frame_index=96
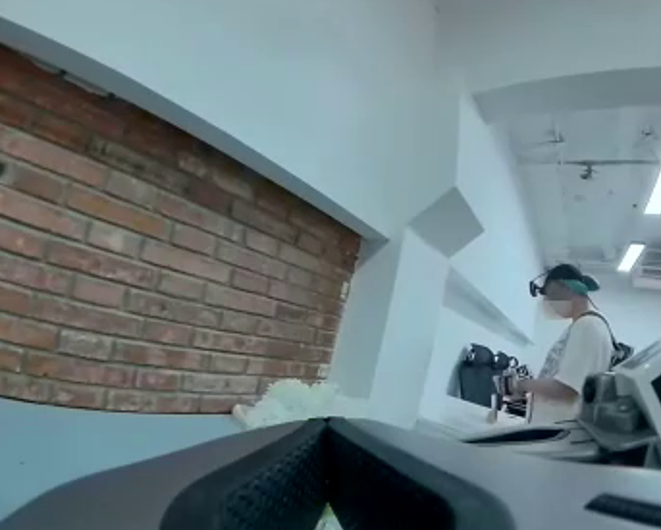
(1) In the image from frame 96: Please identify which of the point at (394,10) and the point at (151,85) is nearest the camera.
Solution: The point at (151,85).
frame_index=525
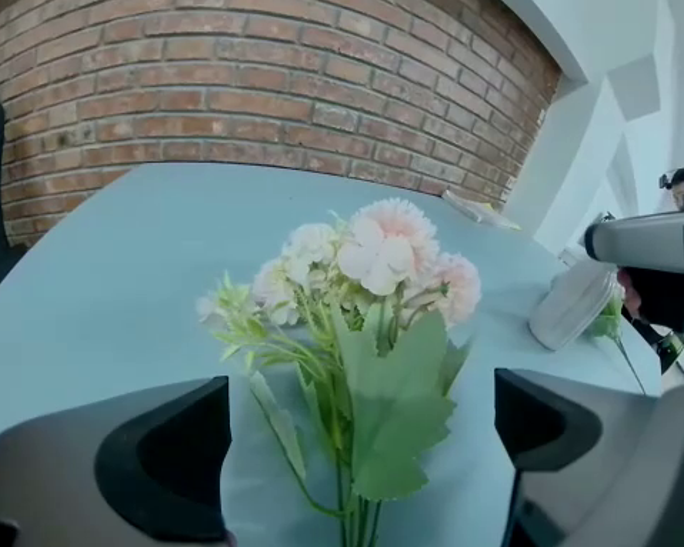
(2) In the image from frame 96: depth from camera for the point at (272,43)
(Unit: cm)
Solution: 63.5 centimetres.
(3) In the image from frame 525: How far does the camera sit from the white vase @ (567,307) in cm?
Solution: 16.0 centimetres.
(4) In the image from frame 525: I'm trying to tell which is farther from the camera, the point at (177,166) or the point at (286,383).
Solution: The point at (177,166).
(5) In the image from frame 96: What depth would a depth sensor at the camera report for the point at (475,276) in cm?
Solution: 169.3 centimetres.
